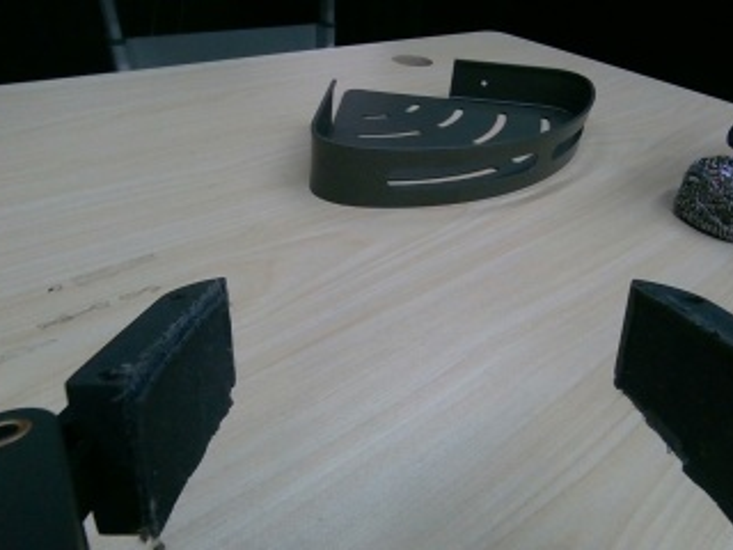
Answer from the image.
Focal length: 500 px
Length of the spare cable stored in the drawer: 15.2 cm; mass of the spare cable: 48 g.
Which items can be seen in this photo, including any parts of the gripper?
The photo shows a dark slotted corner shelf, a shiny scourer-like object, a table and two dark gripper fingers.
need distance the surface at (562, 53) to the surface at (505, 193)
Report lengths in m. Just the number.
0.426
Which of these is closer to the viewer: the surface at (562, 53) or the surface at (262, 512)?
surface at (262, 512)
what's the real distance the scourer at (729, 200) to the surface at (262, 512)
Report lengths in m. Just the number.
0.322
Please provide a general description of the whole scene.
A pale, wood-grained table fills most of the view, with a dark, curved tray-like shelf with slots resting towards the back. A rounded, glittering, mesh-like object is partly visible at the right edge. Two dark gripper fingers extend into the foreground, and the area behind the table is mostly black.
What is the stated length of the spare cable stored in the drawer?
15.2 cm
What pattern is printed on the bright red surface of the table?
The surface of the table is not bright red; it is a pale beige with a wood grain.
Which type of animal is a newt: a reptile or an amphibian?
A newt is an amphibian.
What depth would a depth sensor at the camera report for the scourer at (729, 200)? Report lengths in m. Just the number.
0.303
